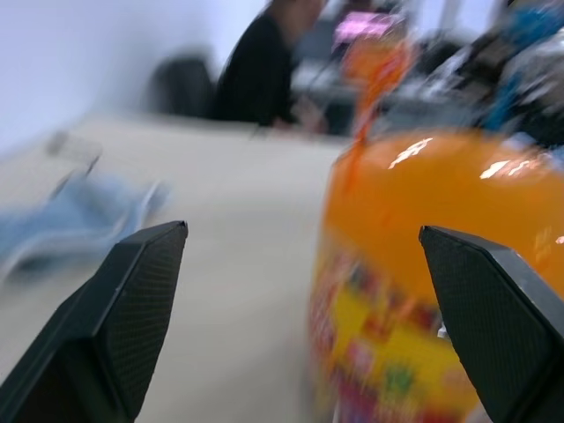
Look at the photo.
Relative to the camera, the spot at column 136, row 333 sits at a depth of 6.7 cm.
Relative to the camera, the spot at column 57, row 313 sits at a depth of 6.0 cm.
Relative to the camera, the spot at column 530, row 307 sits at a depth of 6.0 cm.
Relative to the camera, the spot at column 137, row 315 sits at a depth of 6.8 cm.
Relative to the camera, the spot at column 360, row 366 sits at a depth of 16.7 cm.
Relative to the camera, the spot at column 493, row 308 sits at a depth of 6.8 cm.
